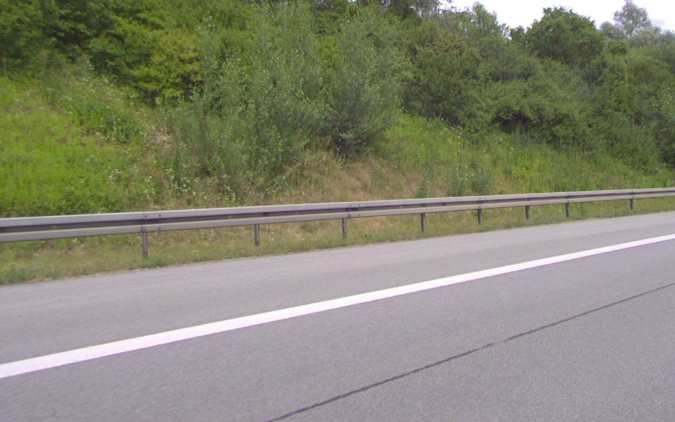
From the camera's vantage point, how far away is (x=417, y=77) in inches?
923

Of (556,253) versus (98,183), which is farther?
(98,183)

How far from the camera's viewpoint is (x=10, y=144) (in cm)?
1272

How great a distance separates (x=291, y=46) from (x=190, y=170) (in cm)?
649

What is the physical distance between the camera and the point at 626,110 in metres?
30.4

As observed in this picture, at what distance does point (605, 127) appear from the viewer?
2951 cm

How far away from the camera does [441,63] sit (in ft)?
76.1

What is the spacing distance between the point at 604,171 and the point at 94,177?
23.0 meters

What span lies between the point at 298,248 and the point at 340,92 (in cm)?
923

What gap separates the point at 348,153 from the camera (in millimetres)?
18613

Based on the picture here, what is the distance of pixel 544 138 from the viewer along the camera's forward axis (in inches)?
1025

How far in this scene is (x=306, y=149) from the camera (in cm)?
1609

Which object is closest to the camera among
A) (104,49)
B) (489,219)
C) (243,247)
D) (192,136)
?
(243,247)

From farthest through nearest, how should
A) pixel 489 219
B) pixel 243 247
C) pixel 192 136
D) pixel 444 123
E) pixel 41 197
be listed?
pixel 444 123 → pixel 192 136 → pixel 489 219 → pixel 41 197 → pixel 243 247

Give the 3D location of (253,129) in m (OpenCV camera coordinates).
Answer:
(-2.09, -1.95, 13.72)

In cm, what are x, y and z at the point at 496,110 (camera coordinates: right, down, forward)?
(730, -443, 2482)

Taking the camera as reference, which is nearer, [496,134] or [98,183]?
[98,183]

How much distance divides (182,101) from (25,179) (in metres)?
6.10

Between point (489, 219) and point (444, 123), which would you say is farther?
point (444, 123)

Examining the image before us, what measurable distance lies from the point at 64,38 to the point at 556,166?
64.1 feet

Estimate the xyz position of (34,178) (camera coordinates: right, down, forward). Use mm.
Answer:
(-6258, -673, 11643)

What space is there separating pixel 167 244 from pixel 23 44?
8933 millimetres

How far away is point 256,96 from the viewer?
1451cm
